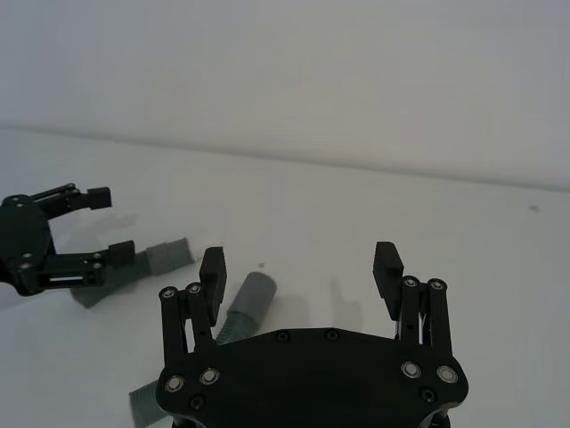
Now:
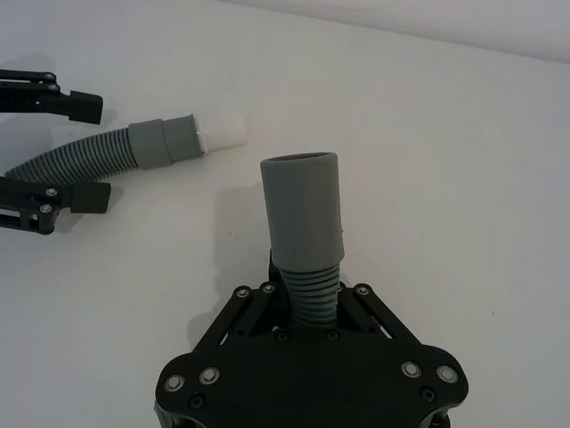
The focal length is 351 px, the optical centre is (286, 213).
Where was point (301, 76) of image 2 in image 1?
[244, 222]
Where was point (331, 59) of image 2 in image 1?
[264, 209]
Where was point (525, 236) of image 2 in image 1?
[374, 316]
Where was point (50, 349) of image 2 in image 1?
[79, 410]
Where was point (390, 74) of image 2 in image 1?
[300, 216]
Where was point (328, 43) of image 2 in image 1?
[263, 198]
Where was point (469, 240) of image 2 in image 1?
[340, 321]
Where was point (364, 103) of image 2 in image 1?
[282, 238]
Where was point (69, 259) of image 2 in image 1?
[92, 352]
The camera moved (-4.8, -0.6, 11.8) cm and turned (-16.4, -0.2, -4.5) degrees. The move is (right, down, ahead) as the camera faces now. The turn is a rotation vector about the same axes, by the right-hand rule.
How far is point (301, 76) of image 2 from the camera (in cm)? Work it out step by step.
In image 1: (244, 222)
Lens distortion: small
Without the rotation = (244, 222) rotated by (16.4, 0.2, 4.5) degrees = (247, 116)
Parallax in x = 247 − 301 = -54 px
Pixels from centre = 247 − 286 = -39 px
Depth = (focal length × move right − pixels from centre × move ahead) / parallax = (351 × (-4.8) − (-39) × 11.8) / (-54) = (-1684.8 − (-460.2)) / (-54) = -1224.6 / (-54) = 22.7 cm
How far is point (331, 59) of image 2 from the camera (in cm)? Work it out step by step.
In image 1: (264, 209)
Lens distortion: small
Without the rotation = (264, 209) rotated by (16.4, 0.2, 4.5) degrees = (269, 104)
Parallax in x = 269 − 331 = -62 px
Pixels from centre = 269 − 286 = -17 px
Depth = (focal length × move right − pixels from centre × move ahead) / parallax = (351 × (-4.8) − (-17) × 11.8) / (-62) = (-1684.8 − (-200.6)) / (-62) = -1484.2 / (-62) = 23.9 cm
